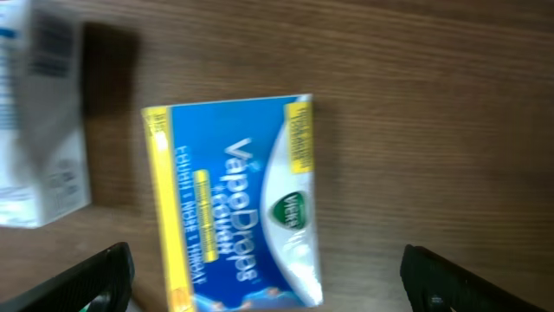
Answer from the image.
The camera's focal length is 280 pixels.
the lozenge box at (231, 150) lateral offset relative to the gripper = 0.8in to the left
the lozenge box at (231, 150) forward distance from tips along the tool axis = 2.1in
the lozenge box at (231, 150) vertical alignment error from the gripper's centerline, hand camera = 0.7in up
